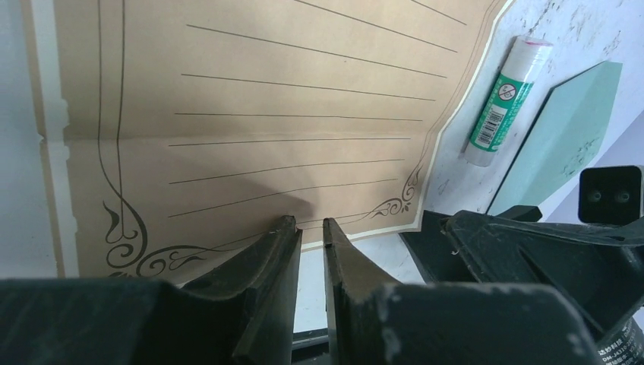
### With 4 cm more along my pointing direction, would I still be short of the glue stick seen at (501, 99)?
yes

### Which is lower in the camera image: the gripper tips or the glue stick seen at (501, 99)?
the gripper tips

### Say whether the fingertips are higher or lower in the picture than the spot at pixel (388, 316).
higher

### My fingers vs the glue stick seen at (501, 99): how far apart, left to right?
11.4 cm right

